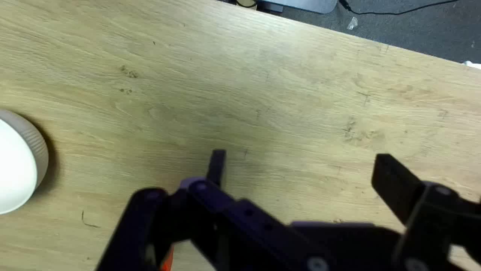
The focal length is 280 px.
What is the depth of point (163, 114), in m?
0.409
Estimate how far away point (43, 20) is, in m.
0.364
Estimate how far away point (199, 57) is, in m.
0.384
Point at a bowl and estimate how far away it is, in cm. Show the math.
Position in the image: (19, 166)
Edges: (24, 118), (24, 203)
Apparent size = 203 - 118 = 85 px
Physical size ≈ 11.6 cm
Depth = focal length * physical size / apparent size = 280 * 11.6 / 85 = 38.2 cm
